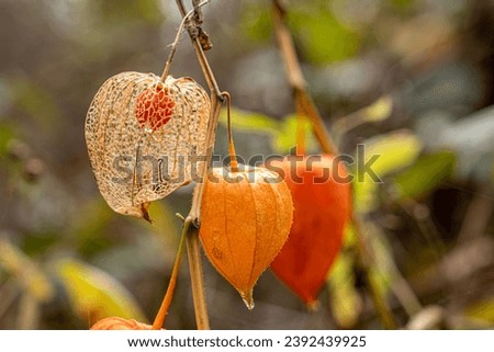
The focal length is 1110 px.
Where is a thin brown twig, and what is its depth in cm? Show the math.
Pixel: (171, 283)
Edges: (158, 329), (188, 223)
Apparent span = sqrt((188 - 158)**2 + (329 - 223)**2) = 110 px
True span ~ 3.2 cm
Depth = focal length * true span / apparent span = 1110 * 3.2 / 110 = 32.3 cm
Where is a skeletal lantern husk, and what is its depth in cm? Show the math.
Pixel: (145, 138)
Edges: (116, 212), (170, 77)
Apparent span = sqrt((170 - 116)**2 + (212 - 77)**2) = 145 px
True span ~ 4.6 cm
Depth = focal length * true span / apparent span = 1110 * 4.6 / 145 = 35.2 cm
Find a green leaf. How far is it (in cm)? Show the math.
Pixel: (97, 293)
Edges: (57, 269), (144, 321)
Apparent span = sqrt((144 - 57)**2 + (321 - 269)**2) = 101 px
True span ~ 4.6 cm
Depth = focal length * true span / apparent span = 1110 * 4.6 / 101 = 50.6 cm
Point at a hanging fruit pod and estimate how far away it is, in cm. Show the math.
Pixel: (312, 222)
Edges: (304, 302), (320, 156)
Apparent span = sqrt((320 - 304)**2 + (302 - 156)**2) = 147 px
True span ~ 5.3 cm
Depth = focal length * true span / apparent span = 1110 * 5.3 / 147 = 40.0 cm
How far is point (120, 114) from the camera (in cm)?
35.4
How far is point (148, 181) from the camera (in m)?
0.34
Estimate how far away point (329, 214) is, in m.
0.41
